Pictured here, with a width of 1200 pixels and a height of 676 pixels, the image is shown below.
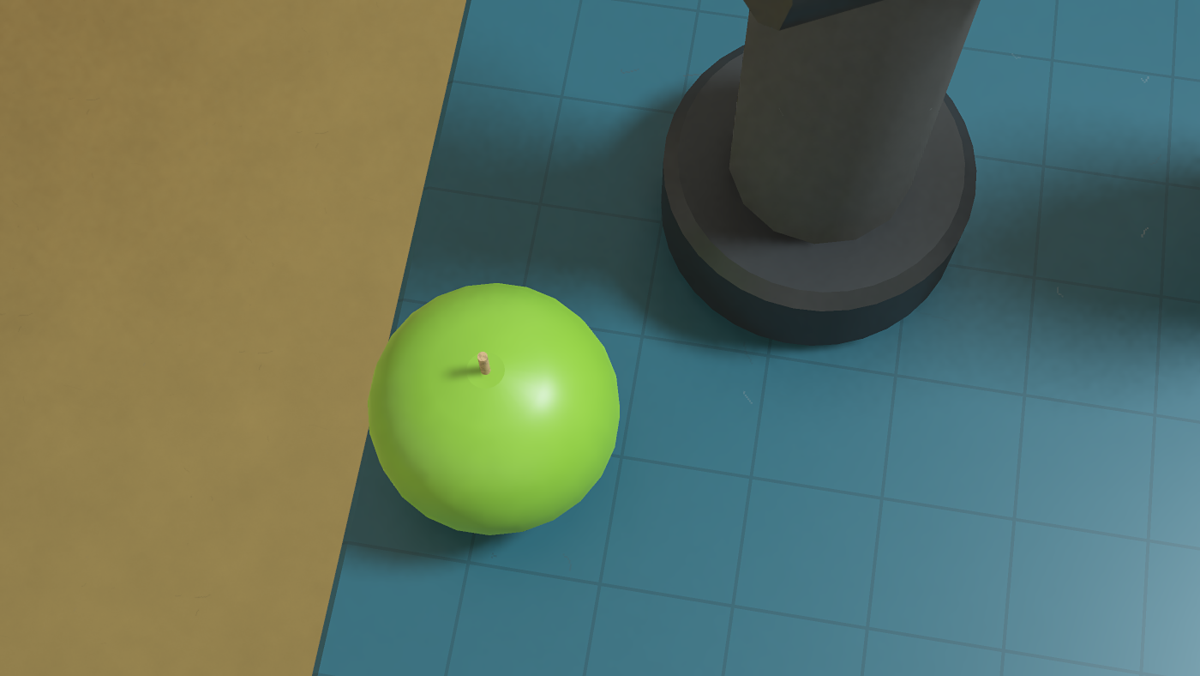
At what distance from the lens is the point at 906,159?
420 millimetres

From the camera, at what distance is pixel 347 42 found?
4.478ft

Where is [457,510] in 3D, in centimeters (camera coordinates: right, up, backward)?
(-3.7, -4.4, -42.2)

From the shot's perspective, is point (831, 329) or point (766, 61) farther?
point (831, 329)

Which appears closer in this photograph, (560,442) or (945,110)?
(560,442)

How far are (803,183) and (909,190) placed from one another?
0.162 feet

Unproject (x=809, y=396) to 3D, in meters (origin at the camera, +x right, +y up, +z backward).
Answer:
(0.061, -0.017, -0.476)

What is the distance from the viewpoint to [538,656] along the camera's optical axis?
0.45 m

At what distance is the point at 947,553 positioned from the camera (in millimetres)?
459

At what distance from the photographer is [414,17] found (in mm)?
1373

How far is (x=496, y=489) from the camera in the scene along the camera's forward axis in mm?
415

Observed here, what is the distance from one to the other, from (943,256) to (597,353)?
10.3cm

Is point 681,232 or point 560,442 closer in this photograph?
point 560,442

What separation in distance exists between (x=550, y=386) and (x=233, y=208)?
947mm

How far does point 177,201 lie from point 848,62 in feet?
3.38

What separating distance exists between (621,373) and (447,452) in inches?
3.22

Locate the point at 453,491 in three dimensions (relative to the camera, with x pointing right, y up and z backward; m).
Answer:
(-0.037, -0.039, -0.417)

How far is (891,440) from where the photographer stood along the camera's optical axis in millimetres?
471

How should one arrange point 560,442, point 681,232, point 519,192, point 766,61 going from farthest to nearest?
1. point 519,192
2. point 681,232
3. point 560,442
4. point 766,61

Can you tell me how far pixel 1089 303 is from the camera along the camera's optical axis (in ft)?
1.59

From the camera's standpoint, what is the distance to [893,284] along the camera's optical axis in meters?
0.45

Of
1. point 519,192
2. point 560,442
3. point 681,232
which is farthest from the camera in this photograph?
point 519,192

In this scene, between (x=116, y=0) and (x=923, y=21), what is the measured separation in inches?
45.60
